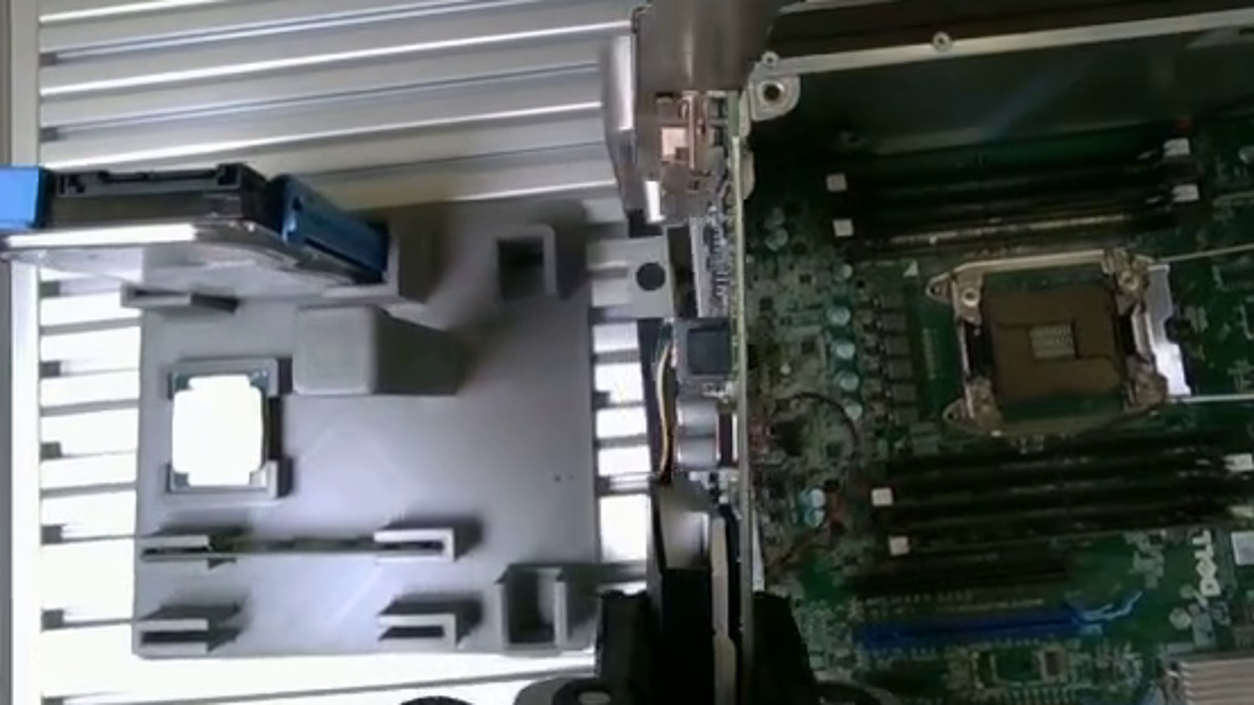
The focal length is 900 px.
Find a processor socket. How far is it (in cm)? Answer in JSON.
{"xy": [1055, 323], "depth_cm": 39.1}
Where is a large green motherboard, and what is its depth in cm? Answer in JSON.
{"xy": [1051, 406], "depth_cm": 38.6}
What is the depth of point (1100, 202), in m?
0.394
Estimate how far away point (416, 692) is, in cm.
41.0
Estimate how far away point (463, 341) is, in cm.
42.5
